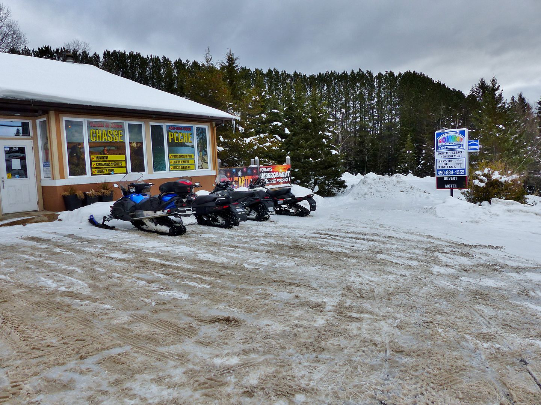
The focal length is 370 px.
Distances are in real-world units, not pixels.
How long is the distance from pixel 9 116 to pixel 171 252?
7721 mm

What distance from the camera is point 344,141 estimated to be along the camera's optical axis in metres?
39.1

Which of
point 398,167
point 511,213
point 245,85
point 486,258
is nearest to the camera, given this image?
point 486,258

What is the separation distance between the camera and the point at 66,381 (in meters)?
2.23

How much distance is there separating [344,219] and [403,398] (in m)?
7.76

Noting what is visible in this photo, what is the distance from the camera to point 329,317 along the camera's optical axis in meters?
3.20

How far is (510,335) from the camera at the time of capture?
2869 mm

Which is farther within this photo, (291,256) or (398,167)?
(398,167)

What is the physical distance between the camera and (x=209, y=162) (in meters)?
14.7

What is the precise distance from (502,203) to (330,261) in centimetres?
711

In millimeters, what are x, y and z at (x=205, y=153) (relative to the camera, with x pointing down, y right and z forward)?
(-1898, -2528, 14516)

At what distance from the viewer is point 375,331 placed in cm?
293

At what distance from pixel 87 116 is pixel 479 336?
11.2 metres

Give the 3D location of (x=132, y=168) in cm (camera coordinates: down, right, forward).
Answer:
(-110, -448, 1203)

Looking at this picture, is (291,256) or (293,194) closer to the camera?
(291,256)

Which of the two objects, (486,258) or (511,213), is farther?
(511,213)

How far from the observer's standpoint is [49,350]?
260 centimetres

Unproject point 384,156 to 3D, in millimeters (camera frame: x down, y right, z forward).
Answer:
(-5459, 13590, 44500)

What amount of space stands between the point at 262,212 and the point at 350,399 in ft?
24.7

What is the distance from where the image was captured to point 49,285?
402 cm

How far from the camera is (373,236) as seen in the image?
7164 millimetres

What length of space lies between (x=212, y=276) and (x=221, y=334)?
1.59 m

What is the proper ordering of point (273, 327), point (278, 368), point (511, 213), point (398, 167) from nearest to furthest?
1. point (278, 368)
2. point (273, 327)
3. point (511, 213)
4. point (398, 167)
